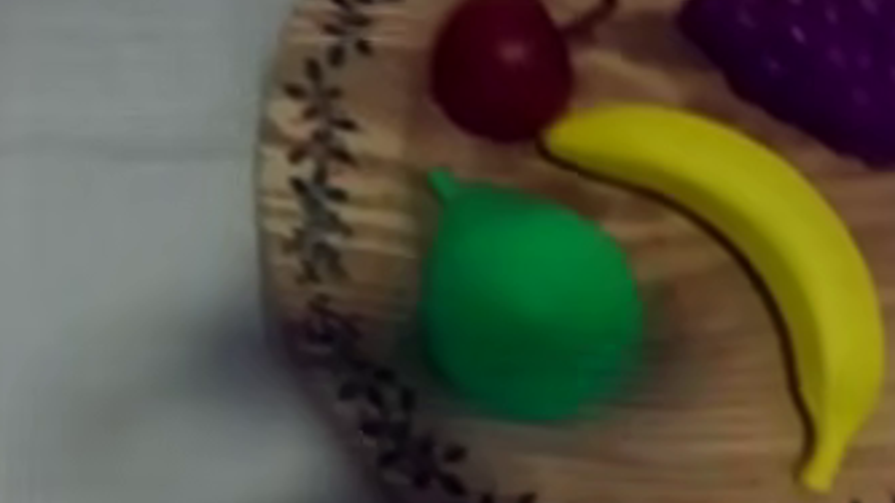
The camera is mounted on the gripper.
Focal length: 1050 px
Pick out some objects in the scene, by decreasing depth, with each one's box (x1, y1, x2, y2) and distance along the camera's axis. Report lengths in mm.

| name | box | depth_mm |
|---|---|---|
| yellow toy banana | [543, 105, 884, 492] | 317 |
| green toy pear | [422, 169, 645, 422] | 287 |

